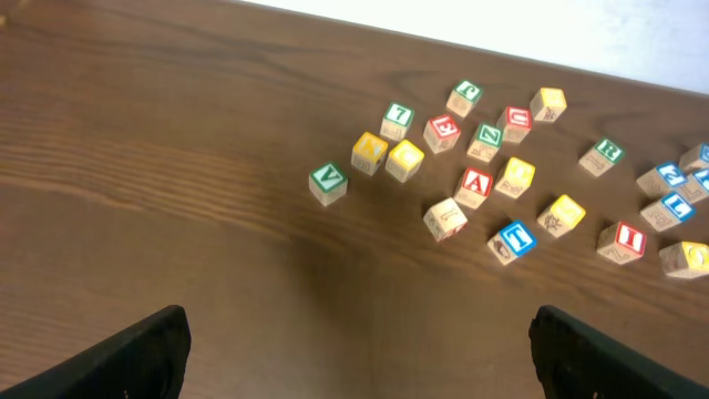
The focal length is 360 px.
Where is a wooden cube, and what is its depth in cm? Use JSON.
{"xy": [404, 160], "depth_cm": 39.1}
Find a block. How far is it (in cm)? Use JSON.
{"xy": [444, 217], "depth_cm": 36.4}
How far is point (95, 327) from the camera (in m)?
0.318
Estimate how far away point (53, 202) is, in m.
0.366
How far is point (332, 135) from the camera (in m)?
0.435
